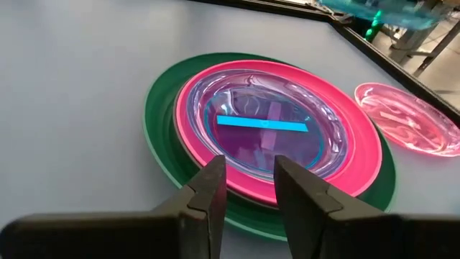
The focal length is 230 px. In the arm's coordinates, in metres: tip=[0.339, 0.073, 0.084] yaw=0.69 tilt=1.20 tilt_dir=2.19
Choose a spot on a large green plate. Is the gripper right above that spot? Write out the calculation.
Large green plate: pixel (162, 93)
Going straight down, the gripper lands at: (233, 224)
Error right in the image ≈ -0.071 m
Error up in the image ≈ 0.122 m
Image right, in the arm's axes = (cos(yaw), sin(yaw)) = (cos(0.69), sin(0.69)) = (0.771, 0.637)
Image up, in the arm's axes = (-sin(yaw), cos(yaw)) = (-0.637, 0.771)
Move = error right · image right + error up · image up = -0.071 · (0.771, 0.637) + 0.122 · (-0.637, 0.771) = (-0.132, 0.049) m
New position = tip + move = (0.339, 0.073) + (-0.132, 0.049) = (0.207, 0.122) m
Length of the move = √((-0.132)² + 0.049²) = 0.141 m
Lined up (within 0.02 m)? 0.141 ≥ 0.02, so no
